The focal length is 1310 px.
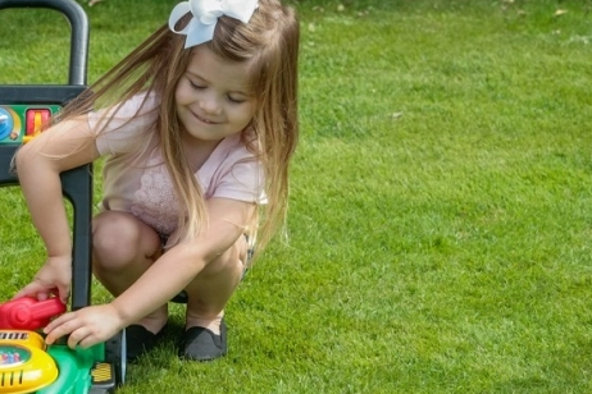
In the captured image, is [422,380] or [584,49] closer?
[422,380]

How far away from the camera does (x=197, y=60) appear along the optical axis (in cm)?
253

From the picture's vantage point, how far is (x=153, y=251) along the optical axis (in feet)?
9.33

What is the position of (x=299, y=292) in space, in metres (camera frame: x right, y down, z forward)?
(0.01, 0.24, 3.30)

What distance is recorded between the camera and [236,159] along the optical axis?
2.71 metres

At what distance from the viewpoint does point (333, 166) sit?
13.6 ft

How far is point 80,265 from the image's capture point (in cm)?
260

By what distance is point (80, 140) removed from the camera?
2588 mm

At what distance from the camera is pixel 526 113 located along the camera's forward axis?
4643 millimetres

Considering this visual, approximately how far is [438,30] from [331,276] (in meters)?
2.45

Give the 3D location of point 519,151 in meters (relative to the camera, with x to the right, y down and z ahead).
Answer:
(0.73, -0.15, 4.29)

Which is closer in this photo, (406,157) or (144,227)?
(144,227)

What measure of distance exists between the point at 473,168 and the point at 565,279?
847 mm

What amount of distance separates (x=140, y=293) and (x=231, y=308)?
28.3 inches

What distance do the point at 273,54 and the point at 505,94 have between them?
7.98 ft

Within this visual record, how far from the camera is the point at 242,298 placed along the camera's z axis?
326cm

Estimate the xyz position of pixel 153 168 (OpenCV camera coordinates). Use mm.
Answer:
(-300, -61, 2758)

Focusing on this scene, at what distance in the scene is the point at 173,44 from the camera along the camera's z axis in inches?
102

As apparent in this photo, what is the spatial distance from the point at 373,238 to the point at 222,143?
98 cm

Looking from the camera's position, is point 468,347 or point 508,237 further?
point 508,237

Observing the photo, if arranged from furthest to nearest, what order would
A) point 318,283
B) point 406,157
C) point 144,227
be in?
point 406,157, point 318,283, point 144,227

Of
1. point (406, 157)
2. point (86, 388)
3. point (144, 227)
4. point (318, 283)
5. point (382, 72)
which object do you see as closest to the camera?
point (86, 388)

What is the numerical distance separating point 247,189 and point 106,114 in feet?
1.07
